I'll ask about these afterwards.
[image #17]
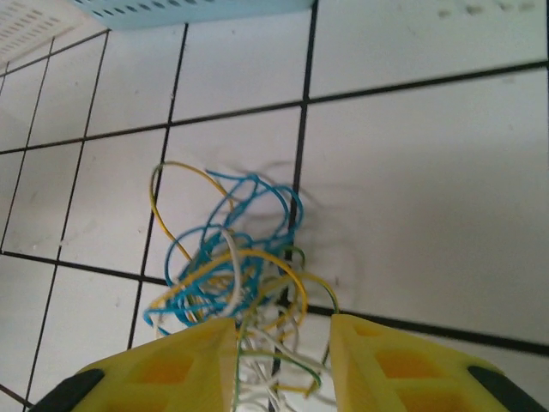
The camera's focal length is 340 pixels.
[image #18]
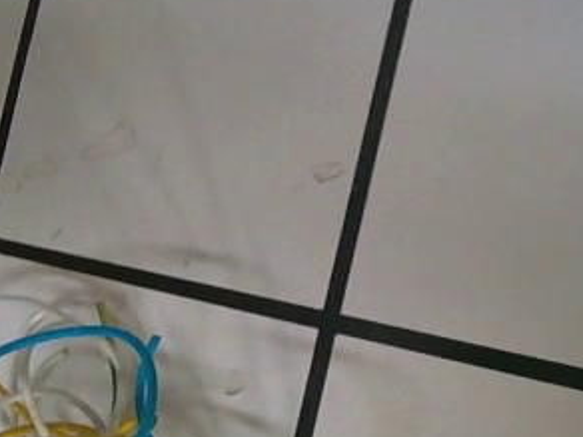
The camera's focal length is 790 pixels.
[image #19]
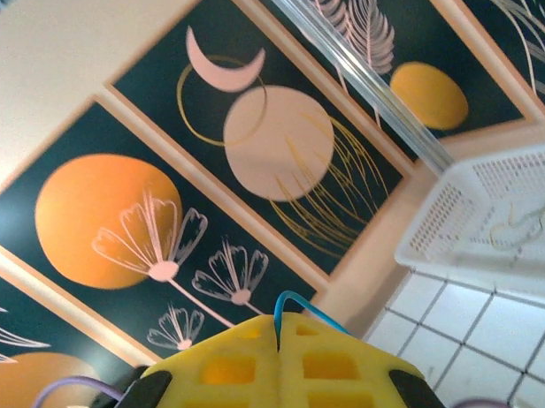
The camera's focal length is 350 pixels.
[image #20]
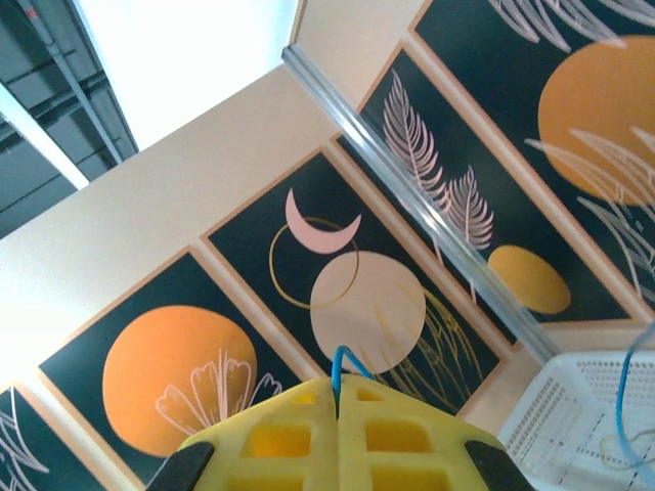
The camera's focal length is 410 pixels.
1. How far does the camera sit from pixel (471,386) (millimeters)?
861 millimetres
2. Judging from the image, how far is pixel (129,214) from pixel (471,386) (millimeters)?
771 millimetres
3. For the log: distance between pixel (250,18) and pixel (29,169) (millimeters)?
2186 millimetres
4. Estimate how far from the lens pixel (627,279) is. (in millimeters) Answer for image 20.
641 millimetres
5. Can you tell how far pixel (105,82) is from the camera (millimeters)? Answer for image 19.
661 millimetres
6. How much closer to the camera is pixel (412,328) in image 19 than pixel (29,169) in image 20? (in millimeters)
2089 millimetres
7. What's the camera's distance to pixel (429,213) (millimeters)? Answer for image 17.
132 millimetres
